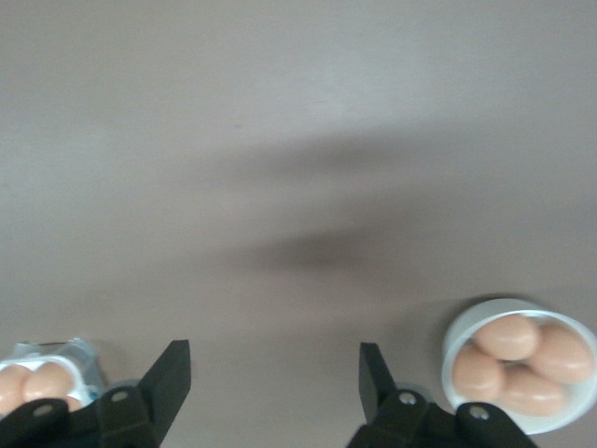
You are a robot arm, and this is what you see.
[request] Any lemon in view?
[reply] no
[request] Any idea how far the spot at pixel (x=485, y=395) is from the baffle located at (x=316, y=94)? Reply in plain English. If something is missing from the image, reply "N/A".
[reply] N/A
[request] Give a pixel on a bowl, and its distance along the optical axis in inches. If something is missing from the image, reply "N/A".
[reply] (x=466, y=327), 11.8 inches
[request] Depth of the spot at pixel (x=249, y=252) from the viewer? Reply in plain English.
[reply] 13.5 inches or so.
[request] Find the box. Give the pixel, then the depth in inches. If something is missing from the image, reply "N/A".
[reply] (x=82, y=358), 15.1 inches
